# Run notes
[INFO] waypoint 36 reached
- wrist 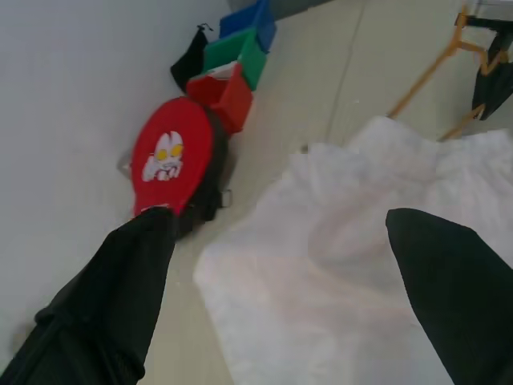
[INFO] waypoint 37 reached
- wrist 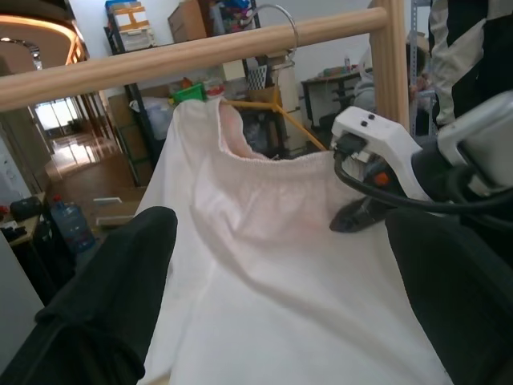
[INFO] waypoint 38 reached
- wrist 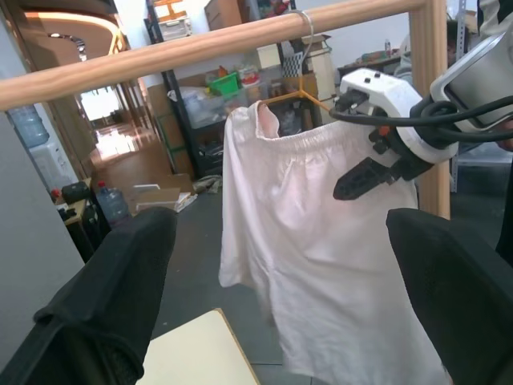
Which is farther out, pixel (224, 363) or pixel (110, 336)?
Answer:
I'd go with pixel (224, 363).
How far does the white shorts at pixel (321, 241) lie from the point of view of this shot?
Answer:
Approximately 42 cm.
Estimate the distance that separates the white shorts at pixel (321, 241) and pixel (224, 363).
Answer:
I get 22 cm.
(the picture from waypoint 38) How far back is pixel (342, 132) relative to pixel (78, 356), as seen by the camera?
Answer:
Pixel (342, 132) is 28 cm farther back.
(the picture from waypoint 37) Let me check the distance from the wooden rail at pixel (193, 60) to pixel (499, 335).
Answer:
Around 44 cm, point to point.
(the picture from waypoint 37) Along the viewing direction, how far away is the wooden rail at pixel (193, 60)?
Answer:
The wooden rail at pixel (193, 60) sits about 43 cm away.
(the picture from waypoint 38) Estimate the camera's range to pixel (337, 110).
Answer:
The camera is 30 cm from pixel (337, 110).
